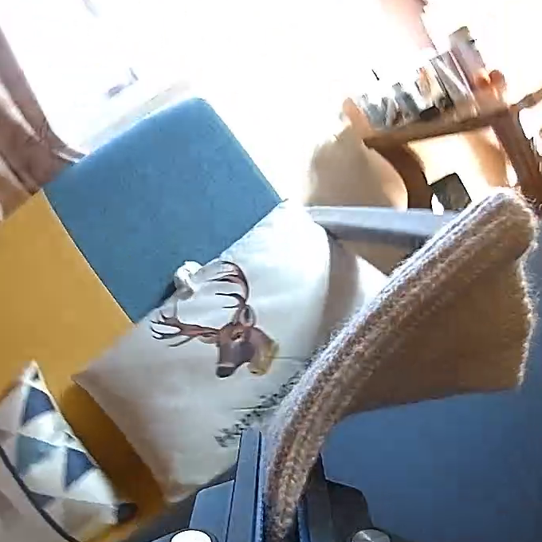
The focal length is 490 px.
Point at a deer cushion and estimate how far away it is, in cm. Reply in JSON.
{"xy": [214, 357], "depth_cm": 75.8}
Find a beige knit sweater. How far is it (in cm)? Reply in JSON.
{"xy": [449, 324], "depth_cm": 9.9}
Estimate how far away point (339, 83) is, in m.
1.241
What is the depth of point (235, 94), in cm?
117.0
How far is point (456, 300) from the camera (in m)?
0.096
